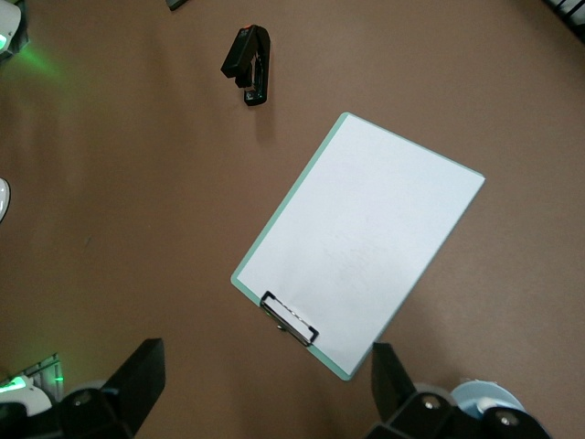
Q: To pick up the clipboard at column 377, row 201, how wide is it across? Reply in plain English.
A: The physical width of the clipboard at column 377, row 201 comes out to 219 mm.
